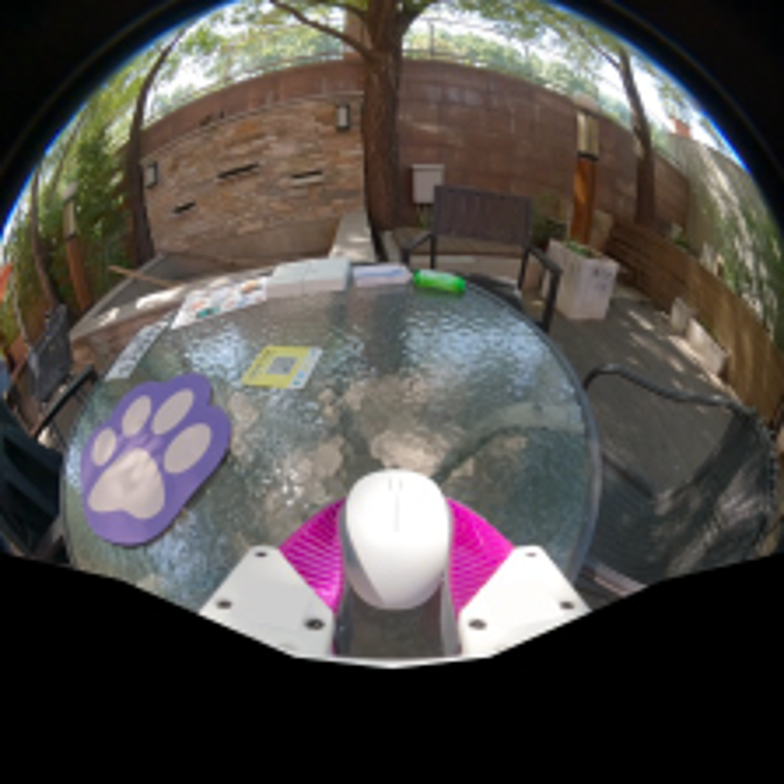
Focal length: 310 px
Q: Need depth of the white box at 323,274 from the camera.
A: It's roughly 538 mm from the lens.
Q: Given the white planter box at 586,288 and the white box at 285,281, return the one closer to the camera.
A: The white box, by the look of it.
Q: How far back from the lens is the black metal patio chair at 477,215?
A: Looks like 1238 mm.
